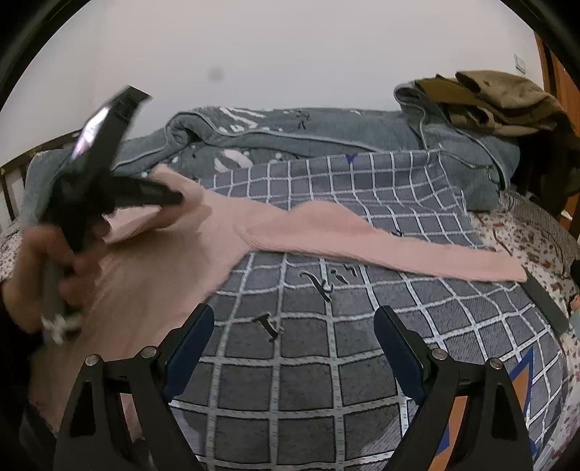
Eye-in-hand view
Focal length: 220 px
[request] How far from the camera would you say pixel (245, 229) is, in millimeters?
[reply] 314
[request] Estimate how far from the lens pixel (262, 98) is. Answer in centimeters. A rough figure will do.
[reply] 72
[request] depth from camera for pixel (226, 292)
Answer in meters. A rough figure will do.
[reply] 0.21
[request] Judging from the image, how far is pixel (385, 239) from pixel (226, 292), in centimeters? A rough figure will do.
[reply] 20
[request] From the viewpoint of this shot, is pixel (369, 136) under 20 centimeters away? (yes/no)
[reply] no
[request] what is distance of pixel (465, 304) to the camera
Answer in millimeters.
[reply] 162
